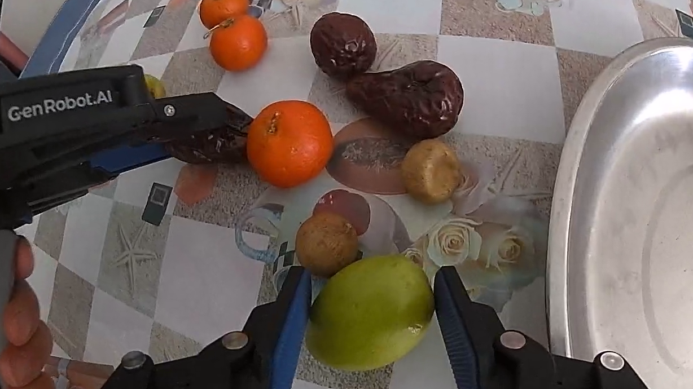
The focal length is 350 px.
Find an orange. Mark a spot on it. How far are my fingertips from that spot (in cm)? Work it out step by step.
Where the fingertips would meet: pixel (372, 282), depth: about 12.9 cm
Orange: pixel (290, 138), depth: about 14.0 cm
Forward = object depth - fingertip depth = 14.0 - 12.9 = 1.1 cm
Right of the fingertips: about -3.4 cm
Down from the fingertips: about -5.6 cm
Straight-line distance = sqrt(forward^2 + right^2 + down^2) = sqrt(1.1^2 + (-3.4)^2 + (-5.6)^2) = 6.6 cm
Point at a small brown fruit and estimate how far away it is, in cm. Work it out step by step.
Location: (431, 172)
Edge pixels: (416, 198), (446, 145)
Span in pixels = sqrt((446 - 416)^2 + (198 - 145)^2) = 61 px
True span: about 2.4 cm
Distance from the camera = focal length * true span / span in pixels = 350 * 2.4 / 61 = 13.8 cm
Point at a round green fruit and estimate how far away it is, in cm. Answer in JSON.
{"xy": [372, 312], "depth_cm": 10.6}
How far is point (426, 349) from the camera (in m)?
0.13
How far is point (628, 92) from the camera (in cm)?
12.2
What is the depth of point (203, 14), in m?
0.20
